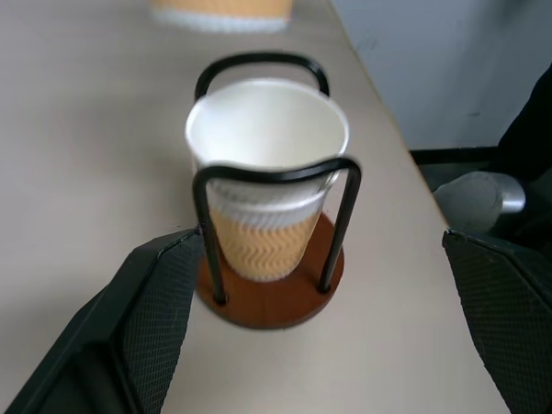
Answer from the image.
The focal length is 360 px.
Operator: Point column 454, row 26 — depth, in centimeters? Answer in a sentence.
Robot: Seen from the camera, point column 454, row 26 lies at a depth of 92 cm.
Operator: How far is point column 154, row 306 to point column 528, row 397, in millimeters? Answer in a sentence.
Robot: The distance separating point column 154, row 306 and point column 528, row 397 is roughly 74 mm.
